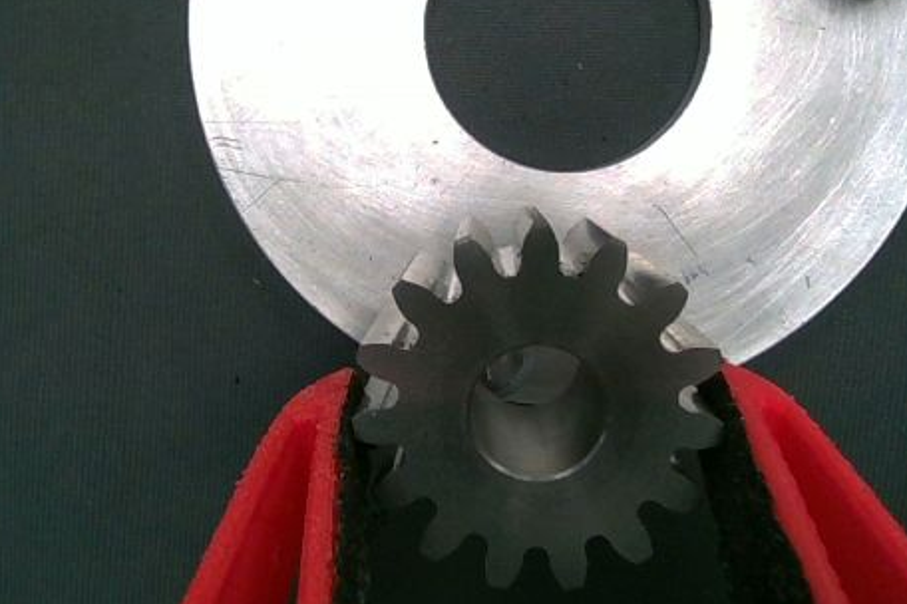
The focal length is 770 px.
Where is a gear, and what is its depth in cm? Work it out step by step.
Location: (532, 396)
Endpoints: (429, 555), (639, 263)
Size in pixels = √((639 - 429)² + (555 - 263)²) = 360 px
Actual size ≈ 4.2 cm
Depth = focal length · actual size / size in pixels = 770 · 4.2 / 360 = 9.0 cm
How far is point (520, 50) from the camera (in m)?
0.14
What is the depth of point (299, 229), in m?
0.14
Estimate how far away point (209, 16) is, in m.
0.14
